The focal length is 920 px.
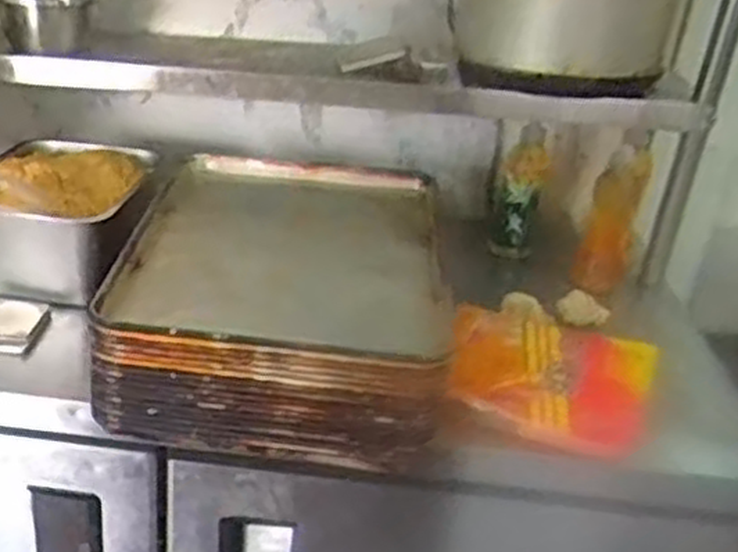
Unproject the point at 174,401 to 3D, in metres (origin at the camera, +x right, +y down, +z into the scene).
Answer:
(-0.222, 0.142, 1.020)

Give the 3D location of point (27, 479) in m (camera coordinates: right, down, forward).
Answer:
(-0.461, 0.274, 1.172)

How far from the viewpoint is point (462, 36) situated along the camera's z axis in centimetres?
152.8

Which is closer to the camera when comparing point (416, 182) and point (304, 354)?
point (304, 354)

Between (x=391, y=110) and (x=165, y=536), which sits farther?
(x=391, y=110)

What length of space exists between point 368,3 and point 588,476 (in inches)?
35.75

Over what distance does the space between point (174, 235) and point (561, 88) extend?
630 mm

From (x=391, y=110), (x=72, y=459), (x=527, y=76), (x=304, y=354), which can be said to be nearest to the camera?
(x=304, y=354)

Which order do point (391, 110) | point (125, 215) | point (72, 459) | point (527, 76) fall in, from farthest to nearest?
point (391, 110) > point (527, 76) > point (125, 215) > point (72, 459)

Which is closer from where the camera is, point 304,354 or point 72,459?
point 304,354

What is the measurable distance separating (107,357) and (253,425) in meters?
0.184

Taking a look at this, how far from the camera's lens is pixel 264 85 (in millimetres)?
1505

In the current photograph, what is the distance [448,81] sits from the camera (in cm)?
151.5

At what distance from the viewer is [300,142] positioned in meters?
1.875

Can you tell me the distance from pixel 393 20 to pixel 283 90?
0.287 meters

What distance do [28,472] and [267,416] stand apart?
0.382m

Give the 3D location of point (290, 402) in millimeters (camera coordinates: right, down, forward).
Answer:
(-89, 141, 1018)

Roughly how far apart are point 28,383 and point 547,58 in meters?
0.886

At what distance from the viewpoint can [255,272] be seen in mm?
1287

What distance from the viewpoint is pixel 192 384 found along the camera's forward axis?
3.314 ft

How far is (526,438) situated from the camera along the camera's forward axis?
1.220m

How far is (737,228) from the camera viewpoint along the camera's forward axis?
218.9cm

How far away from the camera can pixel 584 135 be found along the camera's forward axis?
1741 mm
